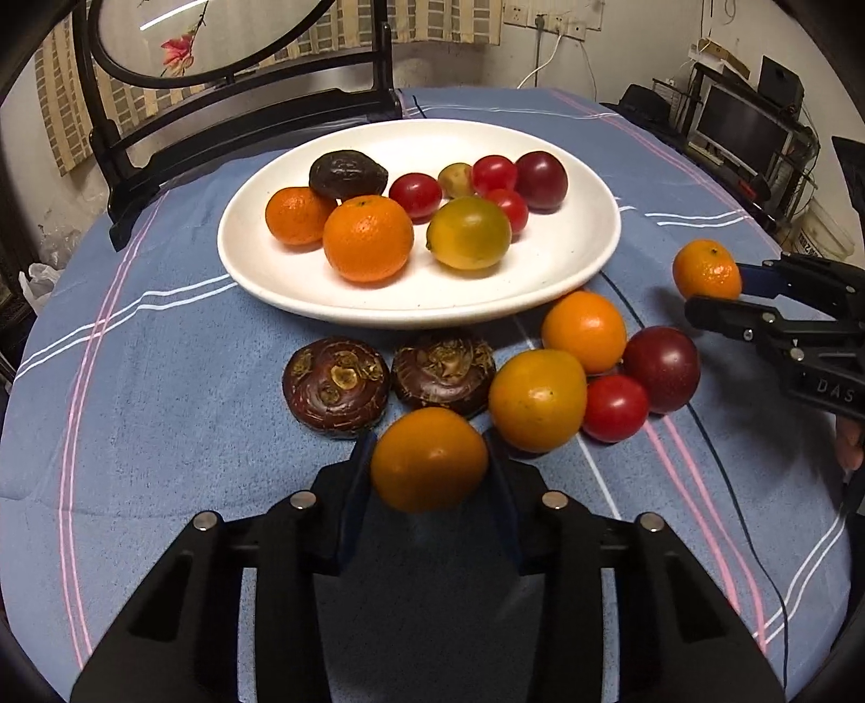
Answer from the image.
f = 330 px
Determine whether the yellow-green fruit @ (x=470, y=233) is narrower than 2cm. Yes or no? no
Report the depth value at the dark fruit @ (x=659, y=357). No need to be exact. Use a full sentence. Looking through the camera, the dark fruit @ (x=659, y=357) is about 11cm away.
